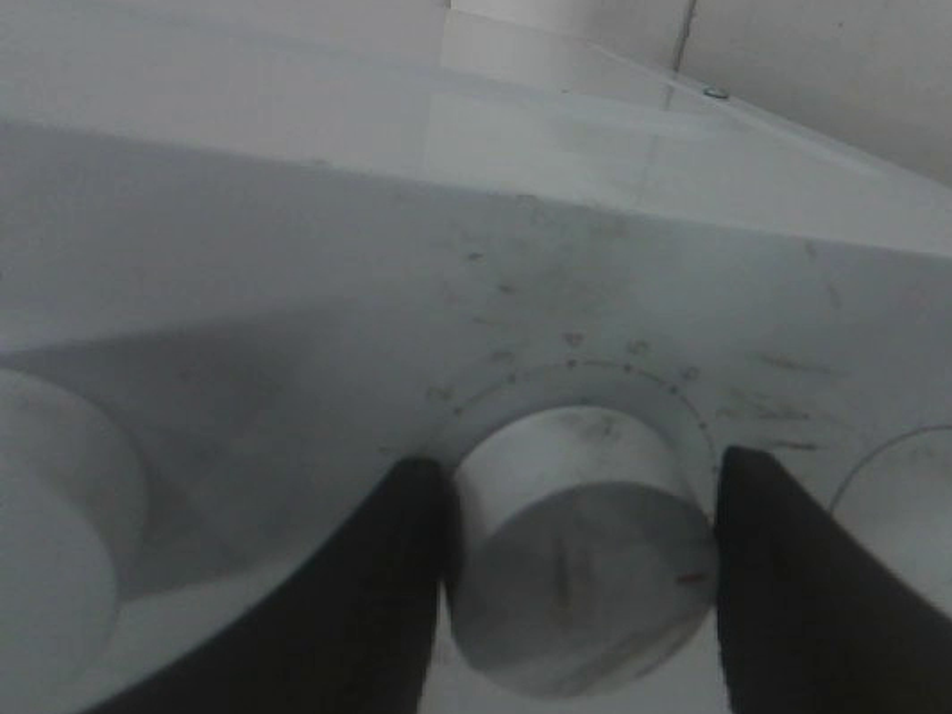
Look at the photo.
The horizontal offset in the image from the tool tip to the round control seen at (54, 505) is 5.6 cm to the left.
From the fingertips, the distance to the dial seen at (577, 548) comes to 1.3 cm.
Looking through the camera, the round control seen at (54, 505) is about 9.7 cm away.
